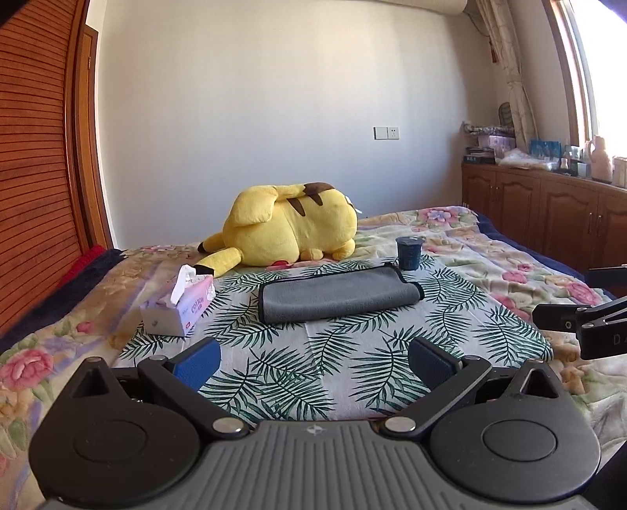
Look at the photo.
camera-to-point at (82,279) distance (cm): 63.0
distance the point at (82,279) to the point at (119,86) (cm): 157.4
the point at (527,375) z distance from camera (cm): 7.3
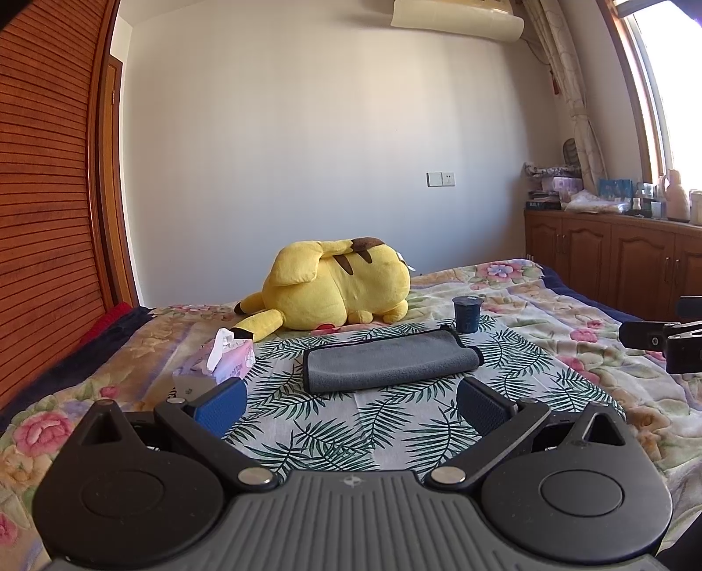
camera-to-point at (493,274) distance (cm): 110.3
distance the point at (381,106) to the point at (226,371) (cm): 172.9
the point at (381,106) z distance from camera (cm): 162.8
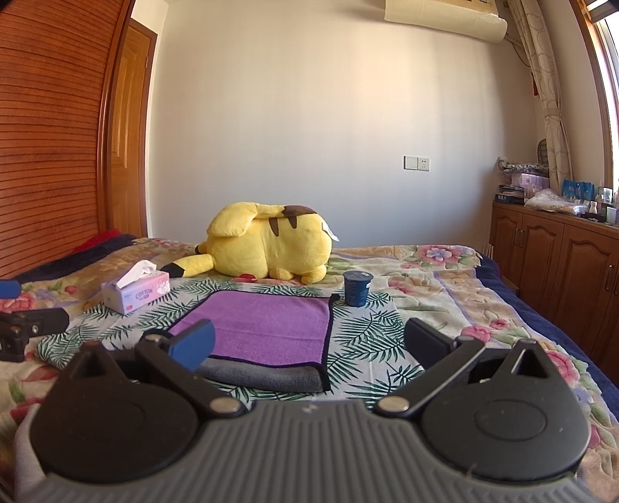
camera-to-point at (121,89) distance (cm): 139.4
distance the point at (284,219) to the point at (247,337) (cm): 45.0
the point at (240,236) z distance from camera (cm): 80.5
